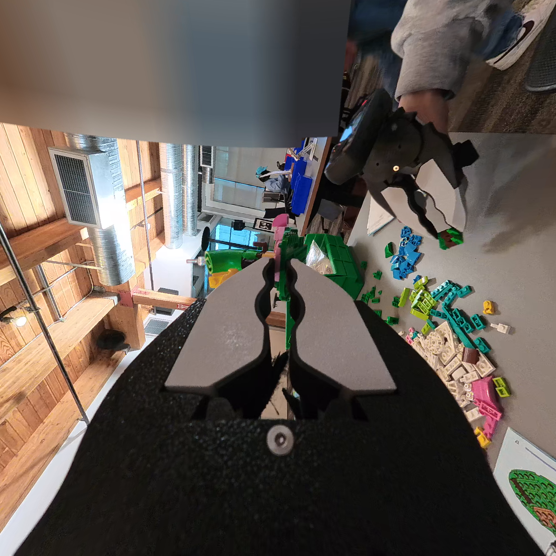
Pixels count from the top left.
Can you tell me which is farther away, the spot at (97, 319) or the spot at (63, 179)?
the spot at (97, 319)
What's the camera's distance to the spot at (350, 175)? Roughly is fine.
roughly 0.2 meters
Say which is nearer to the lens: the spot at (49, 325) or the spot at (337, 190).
the spot at (337, 190)
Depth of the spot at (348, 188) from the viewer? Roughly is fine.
roughly 2.0 meters
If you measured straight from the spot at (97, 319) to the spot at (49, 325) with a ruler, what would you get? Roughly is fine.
roughly 0.5 meters
